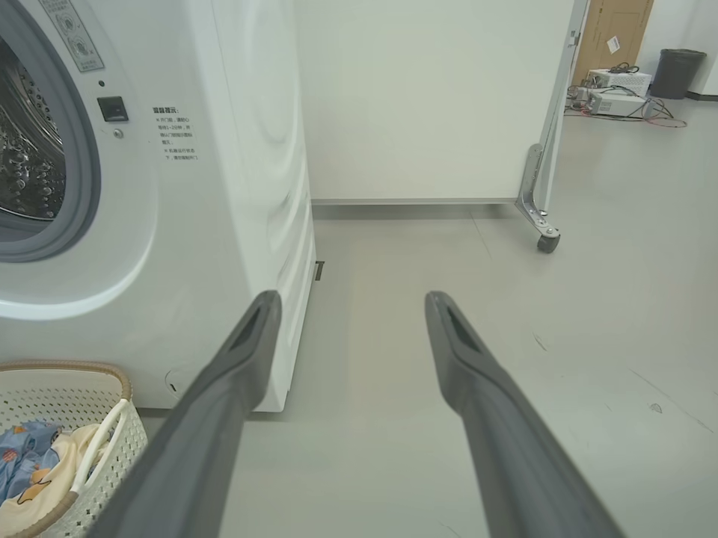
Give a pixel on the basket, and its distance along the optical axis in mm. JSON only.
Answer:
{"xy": [1, 418], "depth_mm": 475}

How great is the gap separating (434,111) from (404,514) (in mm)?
855

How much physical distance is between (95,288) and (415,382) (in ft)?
1.621

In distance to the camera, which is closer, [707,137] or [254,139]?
[254,139]

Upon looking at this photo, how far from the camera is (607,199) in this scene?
4.025ft

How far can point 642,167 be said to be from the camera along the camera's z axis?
1471 mm

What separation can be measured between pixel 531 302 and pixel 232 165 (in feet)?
2.254

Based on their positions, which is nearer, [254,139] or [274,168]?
[254,139]

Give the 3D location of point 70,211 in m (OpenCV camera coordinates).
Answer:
(-0.301, -0.061, 0.366)

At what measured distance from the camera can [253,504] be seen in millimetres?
455

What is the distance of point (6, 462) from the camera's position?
40.6cm

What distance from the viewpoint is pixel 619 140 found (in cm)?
177.3

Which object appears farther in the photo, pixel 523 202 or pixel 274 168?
pixel 523 202

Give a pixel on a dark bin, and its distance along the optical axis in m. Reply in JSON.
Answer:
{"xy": [677, 70], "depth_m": 2.416}

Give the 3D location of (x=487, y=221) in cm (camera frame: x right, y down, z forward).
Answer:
(37.1, -13.9, 111.0)

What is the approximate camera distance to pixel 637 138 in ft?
5.853

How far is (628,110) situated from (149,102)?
2.546 metres

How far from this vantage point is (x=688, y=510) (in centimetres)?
44.7

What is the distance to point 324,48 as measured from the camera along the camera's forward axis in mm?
850
